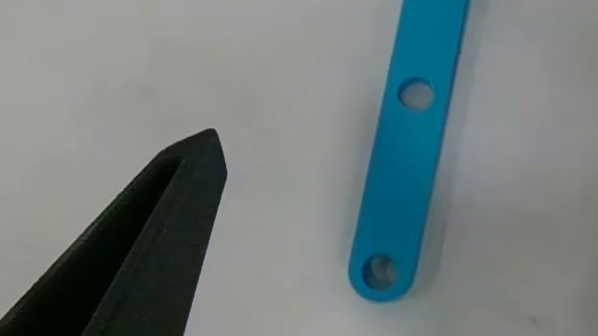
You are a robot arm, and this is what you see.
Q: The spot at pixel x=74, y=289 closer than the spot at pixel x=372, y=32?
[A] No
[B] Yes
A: [B] Yes
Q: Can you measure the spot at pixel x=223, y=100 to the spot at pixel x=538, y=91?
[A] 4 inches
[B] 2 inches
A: [A] 4 inches
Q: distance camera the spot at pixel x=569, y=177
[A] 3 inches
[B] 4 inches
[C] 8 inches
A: [C] 8 inches
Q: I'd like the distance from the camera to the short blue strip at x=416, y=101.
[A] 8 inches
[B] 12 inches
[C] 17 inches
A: [A] 8 inches
